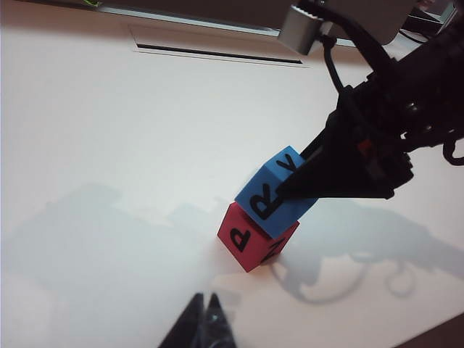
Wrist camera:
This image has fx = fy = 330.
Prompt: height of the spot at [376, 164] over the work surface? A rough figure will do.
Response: approx. 178 mm

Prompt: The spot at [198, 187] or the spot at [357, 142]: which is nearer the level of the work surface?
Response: the spot at [198, 187]

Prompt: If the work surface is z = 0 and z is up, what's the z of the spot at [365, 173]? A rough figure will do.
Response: approx. 167 mm

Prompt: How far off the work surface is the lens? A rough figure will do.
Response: approx. 280 mm

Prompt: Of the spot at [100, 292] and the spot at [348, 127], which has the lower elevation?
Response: the spot at [100, 292]

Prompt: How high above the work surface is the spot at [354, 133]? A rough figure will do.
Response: approx. 184 mm

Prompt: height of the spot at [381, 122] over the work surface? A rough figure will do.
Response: approx. 189 mm

